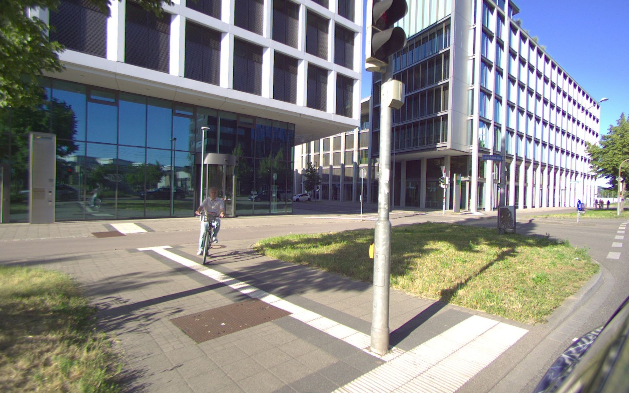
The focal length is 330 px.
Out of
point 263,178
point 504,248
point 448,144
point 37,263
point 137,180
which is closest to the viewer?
point 37,263

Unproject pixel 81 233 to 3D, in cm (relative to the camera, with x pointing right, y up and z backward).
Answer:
(-812, -140, -1154)

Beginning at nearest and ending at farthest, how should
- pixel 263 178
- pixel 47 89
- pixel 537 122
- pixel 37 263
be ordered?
pixel 47 89
pixel 37 263
pixel 263 178
pixel 537 122

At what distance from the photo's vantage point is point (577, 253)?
320 inches

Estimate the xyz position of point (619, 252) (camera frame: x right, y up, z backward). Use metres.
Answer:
(8.69, -1.60, -9.13)

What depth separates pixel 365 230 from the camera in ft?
44.7

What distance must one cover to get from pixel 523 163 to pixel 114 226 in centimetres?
5243

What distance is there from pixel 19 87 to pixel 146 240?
273 inches

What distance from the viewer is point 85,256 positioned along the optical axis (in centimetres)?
803

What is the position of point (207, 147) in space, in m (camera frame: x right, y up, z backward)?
(-6.14, 2.57, -19.35)

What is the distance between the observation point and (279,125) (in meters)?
24.7

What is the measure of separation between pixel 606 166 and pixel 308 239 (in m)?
48.9

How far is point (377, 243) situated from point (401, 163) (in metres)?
46.6

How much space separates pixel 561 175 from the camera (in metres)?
59.4

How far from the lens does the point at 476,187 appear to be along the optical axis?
37.5 m

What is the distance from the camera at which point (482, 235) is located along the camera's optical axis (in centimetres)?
1109

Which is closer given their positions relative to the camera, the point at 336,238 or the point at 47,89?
the point at 47,89

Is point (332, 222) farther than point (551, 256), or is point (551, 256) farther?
point (332, 222)

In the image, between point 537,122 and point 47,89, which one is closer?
point 47,89

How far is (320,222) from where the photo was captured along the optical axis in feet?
58.1

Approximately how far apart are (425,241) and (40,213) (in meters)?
15.5

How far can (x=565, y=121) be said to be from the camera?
5925 centimetres

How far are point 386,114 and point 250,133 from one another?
18809 millimetres
